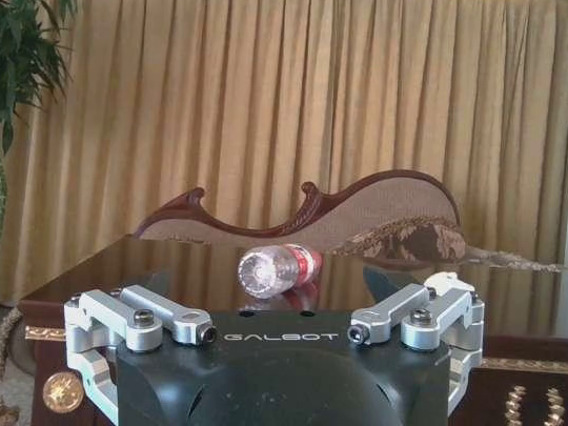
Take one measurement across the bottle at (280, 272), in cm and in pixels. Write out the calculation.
True size: about 5.9 cm
Edge pixels: (276, 245), (283, 291)
Size in the image = sqrt((283 - 276)^2 + (291 - 245)^2) = 47 px
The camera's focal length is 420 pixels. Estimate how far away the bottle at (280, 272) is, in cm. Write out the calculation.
Distance = focal length * true size / size in the image = 420 * 5.9 / 47 = 52.7 cm
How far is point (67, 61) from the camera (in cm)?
253.0
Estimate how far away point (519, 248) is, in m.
2.760
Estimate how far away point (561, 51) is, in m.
2.818
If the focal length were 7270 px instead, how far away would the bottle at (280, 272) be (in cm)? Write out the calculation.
Distance = focal length * true size / size in the image = 7270 * 5.9 / 47 = 912.6 cm
